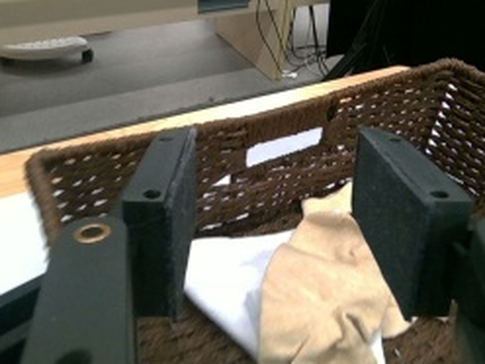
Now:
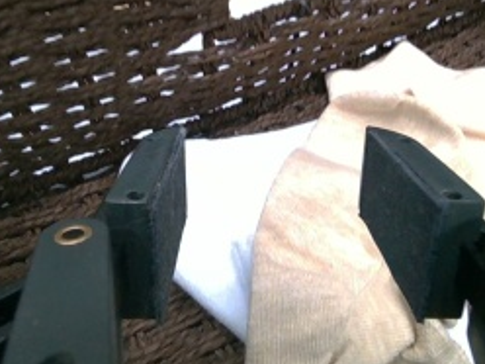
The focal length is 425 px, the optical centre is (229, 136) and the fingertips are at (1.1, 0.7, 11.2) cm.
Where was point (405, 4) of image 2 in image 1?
[349, 160]
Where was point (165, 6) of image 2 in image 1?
[212, 161]
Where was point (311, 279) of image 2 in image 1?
[291, 306]
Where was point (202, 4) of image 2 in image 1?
[232, 160]
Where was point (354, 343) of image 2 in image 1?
[311, 336]
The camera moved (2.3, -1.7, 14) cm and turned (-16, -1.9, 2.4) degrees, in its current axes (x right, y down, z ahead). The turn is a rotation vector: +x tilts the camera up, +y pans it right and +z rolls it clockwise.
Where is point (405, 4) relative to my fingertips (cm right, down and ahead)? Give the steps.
In image 1: (349, 160)
Lens distortion: small
With the camera's turn undone = (349, 160) rotated by (16, 1.9, -2.4) degrees = (366, 34)
Disparity in x = 366 - 405 = -39 px
Pixels from centre = 366 - 229 = 137 px
Depth = (focal length · move right - pixels from centre · move ahead) / disparity = (425 · 2.3 - 137 · 14) / (-39) = (977.5 - 1918) / (-39) = -940.5 / (-39) = 24.1 cm
Right of the camera = (x - centre x) · depth / focal length = (405 - 229) · 24.1 / 425 = 10.0 cm
Down from the camera = (y - centre y) · depth / focal length = (4 - 136) · 24.1 / 425 = -7.5 cm
Offset = (right, down, depth) - fingertips = (10.0, -7.5, 24.1) - (1.1, 0.7, 11.2) = (8.9, -8.2, 12.9) cm
If I closed now, would that point be between the fingertips? no
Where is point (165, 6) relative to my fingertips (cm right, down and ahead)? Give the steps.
In image 1: (212, 161)
Lens distortion: small
With the camera's turn undone = (212, 161) rotated by (16, 1.9, -2.4) degrees = (225, 41)
Disparity in x = 225 - 165 = 60 px
Pixels from centre = 225 - 229 = -4 px
Depth = (focal length · move right - pixels from centre · move ahead) / disparity = (425 · 2.3 - (-4) · 14) / 60 = (977.5 - (-56)) / 60 = 1033.5 / 60 = 17.2 cm
Right of the camera = (x - centre x) · depth / focal length = (165 - 229) · 17.2 / 425 = -2.6 cm
Down from the camera = (y - centre y) · depth / focal length = (6 - 136) · 17.2 / 425 = -5.3 cm
Offset = (right, down, depth) - fingertips = (-2.6, -5.3, 17.2) - (1.1, 0.7, 11.2) = (-3.7, -6.0, 6.0) cm
If I closed now, would that point be between the fingertips? no
